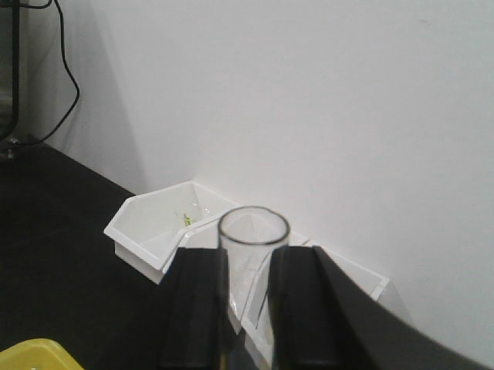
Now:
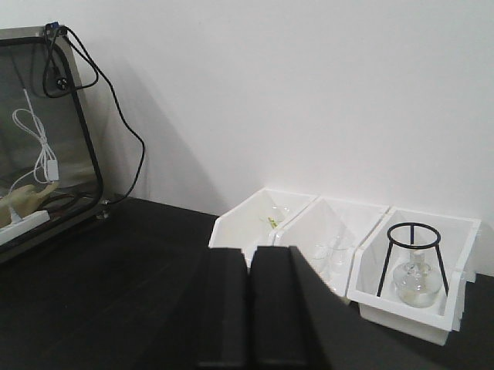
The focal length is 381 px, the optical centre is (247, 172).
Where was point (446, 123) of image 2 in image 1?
[388, 175]
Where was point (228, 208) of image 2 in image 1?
[147, 190]
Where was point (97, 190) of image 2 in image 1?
[10, 124]
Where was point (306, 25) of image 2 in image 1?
[288, 28]
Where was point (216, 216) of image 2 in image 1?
[131, 195]
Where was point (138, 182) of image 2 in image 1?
[60, 130]
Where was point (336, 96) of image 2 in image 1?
[294, 112]
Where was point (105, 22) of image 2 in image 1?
out of view
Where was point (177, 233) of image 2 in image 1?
[82, 199]
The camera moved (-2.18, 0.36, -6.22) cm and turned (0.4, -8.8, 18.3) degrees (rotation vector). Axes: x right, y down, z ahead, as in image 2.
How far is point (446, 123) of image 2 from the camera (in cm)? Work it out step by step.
Match in image 1: (388, 175)
Lens distortion: small
Without the rotation = (388, 175) rotated by (-0.4, 8.8, -18.3) degrees = (452, 121)
Disparity in x = 452 - 446 = 6 px, too small to triangulate
Depth ≈ 64.8 cm
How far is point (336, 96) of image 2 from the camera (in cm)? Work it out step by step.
Match in image 1: (294, 112)
Lens distortion: small
Without the rotation = (294, 112) rotated by (-0.4, 8.8, -18.3) degrees = (332, 92)
Disparity in x = 332 - 336 = -4 px, too small to triangulate
Depth ≈ 74.8 cm
